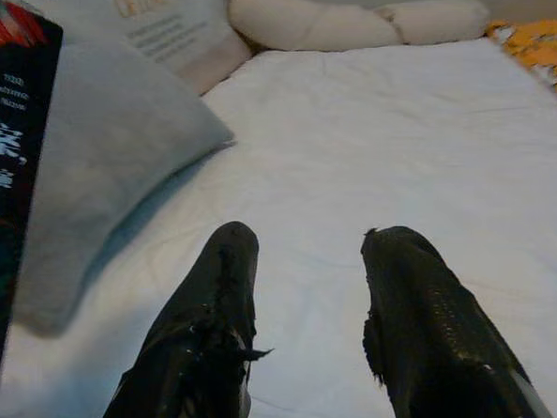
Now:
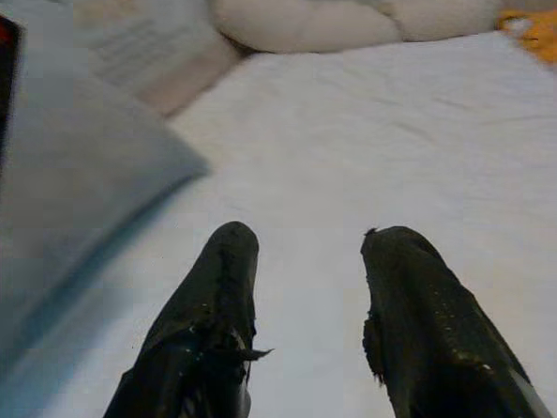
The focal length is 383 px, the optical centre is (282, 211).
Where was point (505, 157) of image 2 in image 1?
[484, 138]
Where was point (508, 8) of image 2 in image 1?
[497, 18]
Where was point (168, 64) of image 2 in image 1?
[190, 54]
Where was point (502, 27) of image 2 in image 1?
[489, 35]
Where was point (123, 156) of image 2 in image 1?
[168, 120]
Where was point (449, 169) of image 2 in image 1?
[437, 146]
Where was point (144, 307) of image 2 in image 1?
[189, 237]
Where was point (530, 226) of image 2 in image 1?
[499, 188]
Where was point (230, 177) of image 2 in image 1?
[250, 148]
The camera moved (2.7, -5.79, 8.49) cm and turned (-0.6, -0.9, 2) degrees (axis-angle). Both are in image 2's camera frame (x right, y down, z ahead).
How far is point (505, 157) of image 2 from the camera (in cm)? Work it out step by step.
Same point in image 1: (484, 138)
Lens distortion: small
With the camera's turn undone = (484, 138) rotated by (0.6, 0.9, -2) degrees = (489, 126)
Shift in y = 126 - 157 = -31 px
Pixels from centre = 126 - 211 = -85 px
Depth = (focal length · move down - pixels from centre · move ahead) / shift = (383 · (-5.79) - (-85) · 8.49) / (-31) = (-2217.57 - (-721.65)) / (-31) = -1495.92 / (-31) = 48.3 cm
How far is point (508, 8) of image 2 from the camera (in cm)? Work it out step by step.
Same point in image 1: (497, 18)
Lens distortion: small
With the camera's turn undone = (497, 18) rotated by (0.6, 0.9, -2) degrees = (499, 4)
Shift in x = 499 - 508 = -9 px, too small to triangulate
Estimated depth ≈ 100.8 cm
